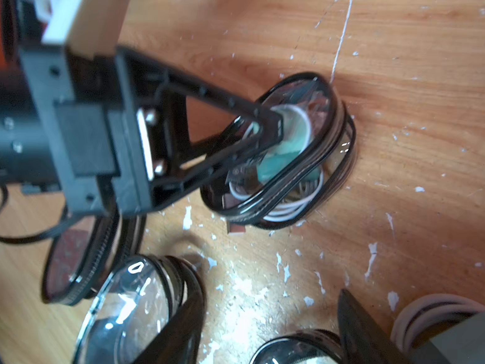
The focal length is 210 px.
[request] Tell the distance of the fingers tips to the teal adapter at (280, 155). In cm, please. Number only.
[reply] 7.6
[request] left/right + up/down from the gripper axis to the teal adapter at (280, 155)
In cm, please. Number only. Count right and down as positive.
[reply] [0.5, -4.3]
